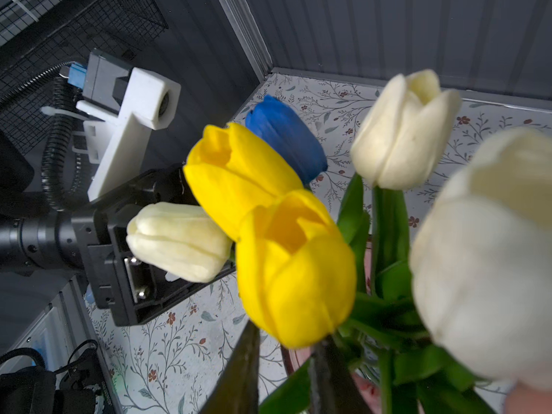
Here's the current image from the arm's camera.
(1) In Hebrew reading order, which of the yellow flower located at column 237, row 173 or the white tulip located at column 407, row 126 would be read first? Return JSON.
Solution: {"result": "the white tulip"}
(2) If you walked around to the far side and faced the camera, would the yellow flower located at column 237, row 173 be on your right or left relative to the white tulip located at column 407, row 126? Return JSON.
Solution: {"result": "right"}
